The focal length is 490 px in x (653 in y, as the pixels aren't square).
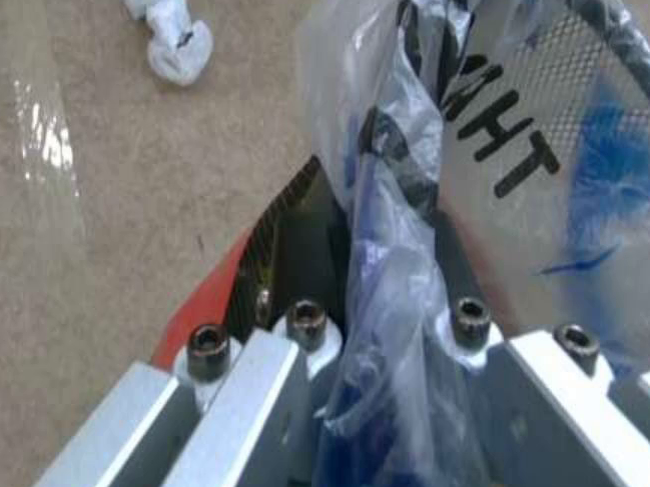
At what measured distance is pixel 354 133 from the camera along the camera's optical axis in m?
0.122

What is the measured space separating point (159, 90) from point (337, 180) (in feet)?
1.536

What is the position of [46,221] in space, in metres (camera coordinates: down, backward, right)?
(-0.015, -0.439, -0.254)

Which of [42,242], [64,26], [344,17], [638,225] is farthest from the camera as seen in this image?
[64,26]

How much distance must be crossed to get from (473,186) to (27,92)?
0.467 metres

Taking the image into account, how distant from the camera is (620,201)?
203 millimetres

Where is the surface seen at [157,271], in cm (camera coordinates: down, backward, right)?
(1.9, -45.7, -15.7)

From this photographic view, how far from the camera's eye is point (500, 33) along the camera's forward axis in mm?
161

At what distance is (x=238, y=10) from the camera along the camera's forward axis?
25.06 inches

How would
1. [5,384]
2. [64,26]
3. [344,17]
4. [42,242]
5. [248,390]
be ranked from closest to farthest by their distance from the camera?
[248,390]
[344,17]
[5,384]
[42,242]
[64,26]

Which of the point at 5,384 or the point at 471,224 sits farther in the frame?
the point at 5,384

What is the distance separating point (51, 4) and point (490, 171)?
1.758ft

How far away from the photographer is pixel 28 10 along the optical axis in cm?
52.1

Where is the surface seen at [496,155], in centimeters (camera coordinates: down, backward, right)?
(-2.8, -20.2, 7.1)

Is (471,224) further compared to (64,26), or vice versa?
(64,26)

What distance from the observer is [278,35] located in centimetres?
64.4

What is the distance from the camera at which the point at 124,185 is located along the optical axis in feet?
1.576

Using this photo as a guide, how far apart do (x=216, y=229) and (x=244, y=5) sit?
273mm

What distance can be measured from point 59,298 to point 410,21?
0.396 metres

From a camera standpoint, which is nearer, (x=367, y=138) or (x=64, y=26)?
(x=367, y=138)

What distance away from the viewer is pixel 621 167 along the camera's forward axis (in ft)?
0.654

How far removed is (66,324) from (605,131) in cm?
40.3

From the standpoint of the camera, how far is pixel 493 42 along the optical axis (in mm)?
164
